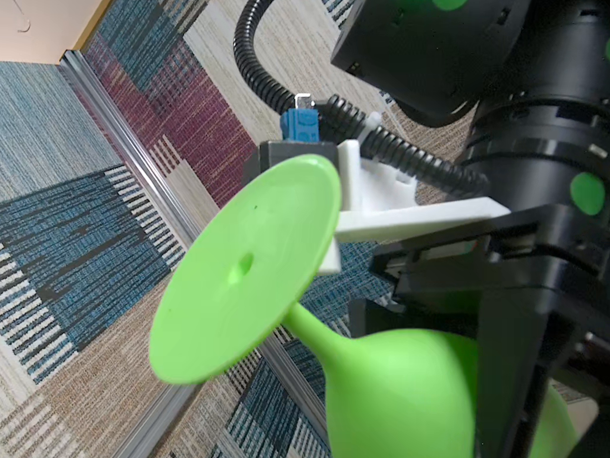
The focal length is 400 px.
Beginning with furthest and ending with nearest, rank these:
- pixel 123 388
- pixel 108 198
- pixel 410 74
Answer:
pixel 108 198, pixel 123 388, pixel 410 74

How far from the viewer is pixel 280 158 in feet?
0.480

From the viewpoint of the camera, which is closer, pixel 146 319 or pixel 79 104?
pixel 146 319

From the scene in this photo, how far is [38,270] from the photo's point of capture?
0.470 metres

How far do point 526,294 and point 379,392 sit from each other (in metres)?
0.050

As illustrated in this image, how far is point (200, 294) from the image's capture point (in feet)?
0.403

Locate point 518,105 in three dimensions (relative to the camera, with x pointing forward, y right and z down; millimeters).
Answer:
(193, 84, -47)

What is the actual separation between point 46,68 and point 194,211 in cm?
37.0

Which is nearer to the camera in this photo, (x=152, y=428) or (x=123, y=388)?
(x=152, y=428)

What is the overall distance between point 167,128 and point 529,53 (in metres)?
0.657

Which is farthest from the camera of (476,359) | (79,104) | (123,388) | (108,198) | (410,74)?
(79,104)

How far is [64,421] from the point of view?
415mm

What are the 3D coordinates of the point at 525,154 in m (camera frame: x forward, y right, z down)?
(0.179, 0.082, -0.026)

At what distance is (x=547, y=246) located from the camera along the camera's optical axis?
139 mm

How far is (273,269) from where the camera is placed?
0.106 m

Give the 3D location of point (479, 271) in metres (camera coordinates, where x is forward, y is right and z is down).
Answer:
(0.151, 0.057, 0.014)

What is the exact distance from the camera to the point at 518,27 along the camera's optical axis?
0.185 m

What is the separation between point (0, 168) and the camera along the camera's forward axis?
0.490m

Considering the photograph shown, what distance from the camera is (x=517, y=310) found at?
0.435 feet

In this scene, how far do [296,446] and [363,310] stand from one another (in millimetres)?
682

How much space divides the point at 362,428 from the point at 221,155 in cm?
65.5

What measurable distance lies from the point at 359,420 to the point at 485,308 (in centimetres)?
5.2

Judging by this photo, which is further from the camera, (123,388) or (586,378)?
(123,388)
